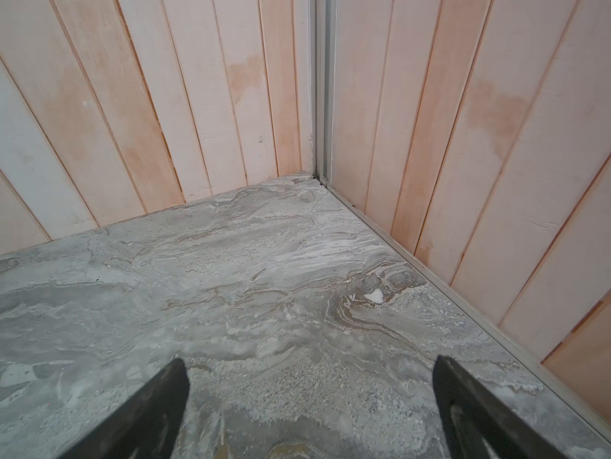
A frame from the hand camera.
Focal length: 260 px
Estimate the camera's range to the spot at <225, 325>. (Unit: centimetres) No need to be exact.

29 centimetres

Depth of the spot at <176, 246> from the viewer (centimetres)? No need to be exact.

39 centimetres

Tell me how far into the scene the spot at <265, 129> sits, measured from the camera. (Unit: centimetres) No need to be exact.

48 centimetres

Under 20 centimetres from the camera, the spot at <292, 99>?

no

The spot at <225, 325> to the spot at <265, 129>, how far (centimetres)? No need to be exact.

33 centimetres

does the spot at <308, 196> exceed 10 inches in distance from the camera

yes

